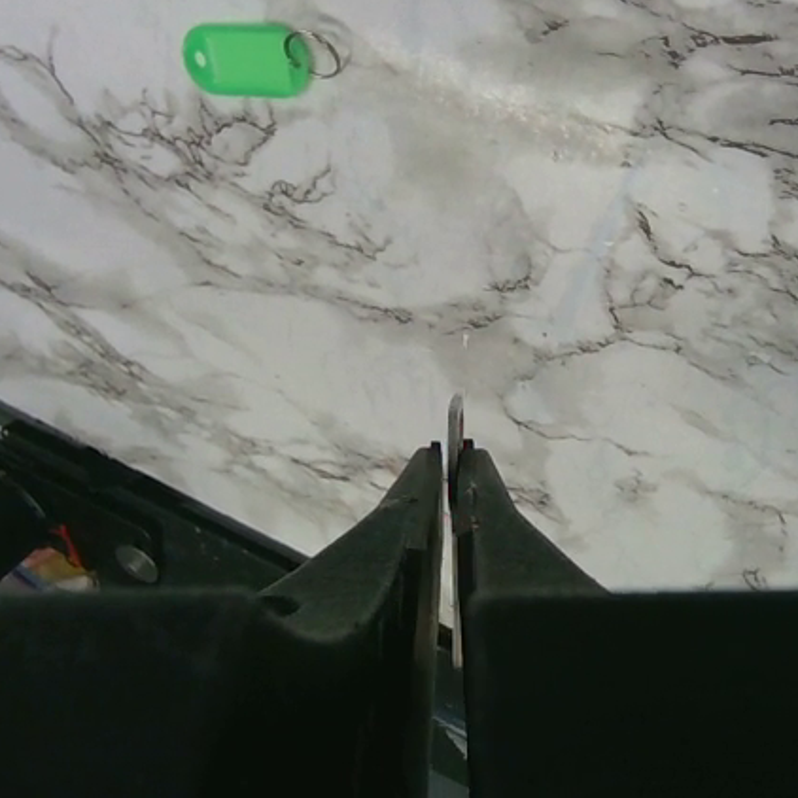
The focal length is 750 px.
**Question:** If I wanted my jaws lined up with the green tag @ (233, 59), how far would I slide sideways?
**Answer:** 75 mm left.

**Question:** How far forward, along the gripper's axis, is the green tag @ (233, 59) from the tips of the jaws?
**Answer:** ~155 mm.

